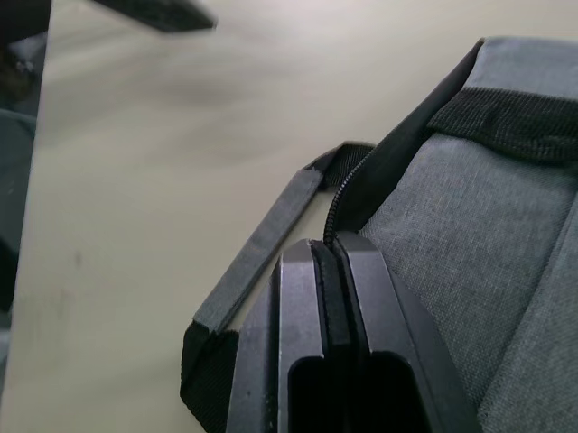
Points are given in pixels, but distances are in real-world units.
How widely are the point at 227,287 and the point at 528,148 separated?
124 millimetres

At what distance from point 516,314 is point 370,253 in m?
0.04

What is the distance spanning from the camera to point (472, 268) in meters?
0.09

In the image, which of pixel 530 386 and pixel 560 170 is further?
pixel 560 170

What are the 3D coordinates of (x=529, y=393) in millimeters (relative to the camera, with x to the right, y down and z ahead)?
(50, 37, 73)

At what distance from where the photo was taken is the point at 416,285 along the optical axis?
3.67 inches

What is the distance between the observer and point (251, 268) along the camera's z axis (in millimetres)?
157

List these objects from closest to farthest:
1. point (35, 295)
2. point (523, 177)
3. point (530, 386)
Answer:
point (530, 386), point (523, 177), point (35, 295)

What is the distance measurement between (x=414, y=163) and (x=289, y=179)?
8.8cm

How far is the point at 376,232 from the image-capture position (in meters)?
0.11

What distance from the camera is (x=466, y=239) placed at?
99 millimetres

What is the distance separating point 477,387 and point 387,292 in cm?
3.3

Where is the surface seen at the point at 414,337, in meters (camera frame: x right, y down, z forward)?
(0.022, 0.021, 0.061)

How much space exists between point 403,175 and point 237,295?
82mm

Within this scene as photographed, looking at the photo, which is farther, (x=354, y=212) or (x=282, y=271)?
(x=354, y=212)

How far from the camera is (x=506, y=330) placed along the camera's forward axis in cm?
8.4

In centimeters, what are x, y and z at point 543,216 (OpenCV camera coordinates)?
(7.2, 0.1, 9.9)

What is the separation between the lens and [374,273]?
7.1 centimetres

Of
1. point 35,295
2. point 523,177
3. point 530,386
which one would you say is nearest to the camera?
point 530,386

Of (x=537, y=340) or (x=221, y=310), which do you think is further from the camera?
(x=221, y=310)

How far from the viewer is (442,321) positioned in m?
0.09

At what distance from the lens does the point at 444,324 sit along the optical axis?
0.283ft

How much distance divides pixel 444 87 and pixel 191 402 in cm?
15.9
